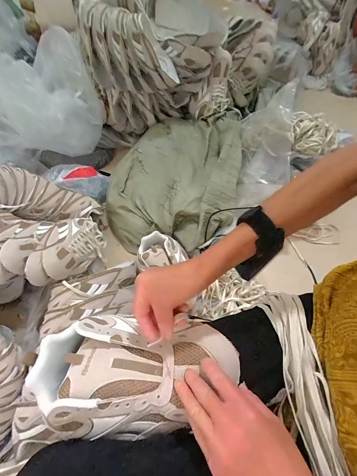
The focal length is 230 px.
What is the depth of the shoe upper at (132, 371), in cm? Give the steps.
Endpoints: (25, 379), (239, 378)
Physical size ≈ 25.6 cm
Size in pixels = √((239 − 25)² + (379 − 378)²) = 214 px
Depth = focal length × physical size / size in pixels = 230 × 25.6 / 214 = 27.5 cm
